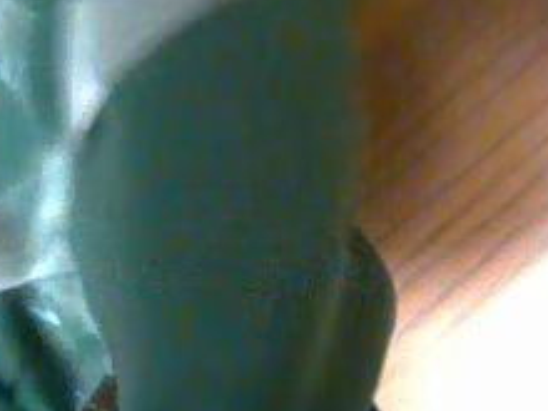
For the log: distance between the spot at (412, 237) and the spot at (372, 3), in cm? 4.4
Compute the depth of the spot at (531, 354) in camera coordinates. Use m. 0.150
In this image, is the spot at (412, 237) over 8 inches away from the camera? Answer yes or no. No
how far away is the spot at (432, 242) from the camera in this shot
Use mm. 151
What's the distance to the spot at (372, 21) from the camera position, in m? 0.142
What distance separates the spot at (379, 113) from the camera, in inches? 5.8
